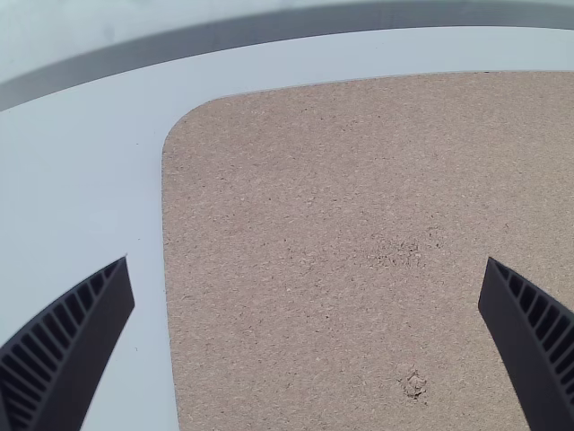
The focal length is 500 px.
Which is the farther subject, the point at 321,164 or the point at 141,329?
the point at 321,164

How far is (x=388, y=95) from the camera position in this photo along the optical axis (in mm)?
299

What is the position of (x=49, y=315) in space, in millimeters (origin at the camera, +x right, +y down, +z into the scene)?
(-55, 19, 90)

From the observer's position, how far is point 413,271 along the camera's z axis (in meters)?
0.253

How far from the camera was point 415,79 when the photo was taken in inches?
11.96

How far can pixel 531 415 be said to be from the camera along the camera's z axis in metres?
0.093

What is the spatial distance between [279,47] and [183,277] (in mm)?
169

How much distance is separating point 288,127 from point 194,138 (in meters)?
0.057

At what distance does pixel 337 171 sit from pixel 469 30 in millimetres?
162

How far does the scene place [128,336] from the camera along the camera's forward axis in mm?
245

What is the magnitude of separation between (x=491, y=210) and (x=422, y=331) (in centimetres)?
8.2

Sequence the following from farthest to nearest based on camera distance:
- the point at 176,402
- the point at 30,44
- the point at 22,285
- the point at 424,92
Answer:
the point at 30,44, the point at 424,92, the point at 22,285, the point at 176,402

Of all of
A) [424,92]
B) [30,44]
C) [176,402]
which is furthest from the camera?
[30,44]

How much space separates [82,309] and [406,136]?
226mm

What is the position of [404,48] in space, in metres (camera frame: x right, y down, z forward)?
(0.066, -0.121, 0.317)

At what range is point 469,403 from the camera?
0.224 meters

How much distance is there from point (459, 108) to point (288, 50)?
0.121m

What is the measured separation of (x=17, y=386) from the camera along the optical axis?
74 millimetres

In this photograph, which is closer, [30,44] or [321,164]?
[321,164]

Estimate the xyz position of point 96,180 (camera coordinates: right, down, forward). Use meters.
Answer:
(-0.133, -0.027, 0.282)

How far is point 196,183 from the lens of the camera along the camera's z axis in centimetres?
27.8

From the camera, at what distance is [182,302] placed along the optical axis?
0.823ft
